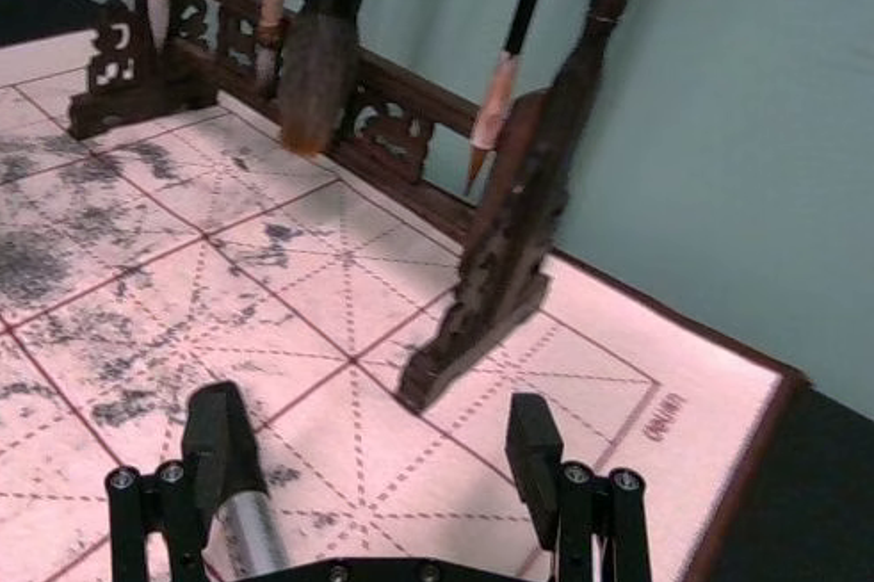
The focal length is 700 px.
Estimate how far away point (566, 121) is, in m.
0.250
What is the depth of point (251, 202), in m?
0.389
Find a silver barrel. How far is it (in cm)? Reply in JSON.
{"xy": [253, 531], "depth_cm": 21.6}
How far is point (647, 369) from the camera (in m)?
0.325
